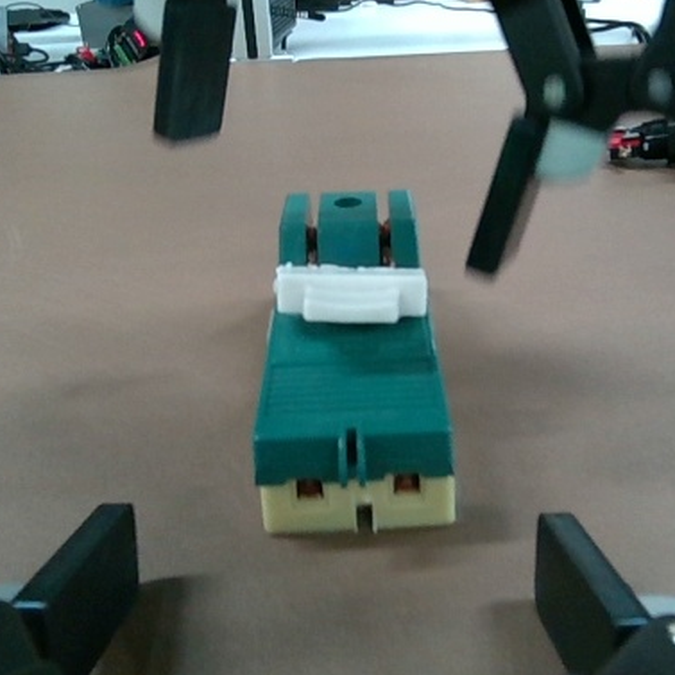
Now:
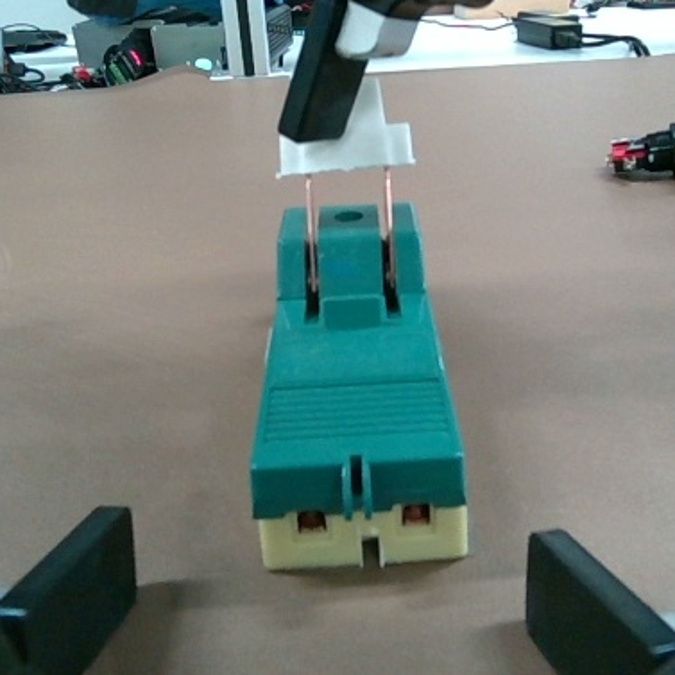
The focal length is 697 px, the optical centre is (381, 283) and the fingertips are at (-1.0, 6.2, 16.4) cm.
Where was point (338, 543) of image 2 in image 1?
[334, 509]
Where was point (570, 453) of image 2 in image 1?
[554, 430]
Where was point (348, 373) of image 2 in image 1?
[345, 351]
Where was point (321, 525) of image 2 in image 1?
[318, 493]
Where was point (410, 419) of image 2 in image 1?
[403, 395]
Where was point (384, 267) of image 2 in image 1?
[381, 252]
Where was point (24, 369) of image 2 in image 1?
[36, 347]
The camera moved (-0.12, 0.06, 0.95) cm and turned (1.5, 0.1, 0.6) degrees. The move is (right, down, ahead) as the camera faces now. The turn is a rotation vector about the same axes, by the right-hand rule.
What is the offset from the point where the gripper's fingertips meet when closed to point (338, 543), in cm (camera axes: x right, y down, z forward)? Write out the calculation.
In image 1: (334, 509)
Lens distortion: small
Corrected for the turn = (334, 509) rotated by (-1.5, -0.1, -0.6) degrees = (335, 530)
Parallax in y = 530 - 543 = -13 px
Pixels from centre = 530 - 283 = 247 px
Depth = (focal length * move down - pixels from centre * move ahead) / parallax = (697 * 0.06 - 247 * 0.95) / (-13) = (41.82 - 234.65) / (-13) = -192.83 / (-13) = 14.8 cm
Right of the camera = (x - centre x) * depth / focal length = (338 - 381) * 14.8 / 697 = -0.9 cm
Down from the camera = (y - centre y) * depth / focal length = (543 - 283) * 14.8 / 697 = 5.5 cm
From the fingertips = (right, down, depth) - fingertips = (-0.9, 5.5, 14.8) - (-1.0, 6.2, 16.4) = (0.1, -0.7, -1.6) cm
Between the fingers? yes
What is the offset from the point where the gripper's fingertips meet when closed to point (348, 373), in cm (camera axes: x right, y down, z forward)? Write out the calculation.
In image 1: (345, 351)
Lens distortion: small
Corrected for the turn = (345, 351) rotated by (-1.5, -0.1, -0.6) degrees = (344, 370)
Parallax in x = 344 - 348 = -4 px, too small to triangulate
Depth by eye ≈ 16.2 cm
Right of the camera = (x - centre x) * depth / focal length = (348 - 381) * 16.2 / 697 = -0.8 cm
Down from the camera = (y - centre y) * depth / focal length = (373 - 283) * 16.2 / 697 = 2.1 cm
From the fingertips = (right, down, depth) - fingertips = (-0.8, 2.1, 16.2) - (-1.0, 6.2, 16.4) = (0.2, -4.1, -0.2) cm
Between the fingers? no
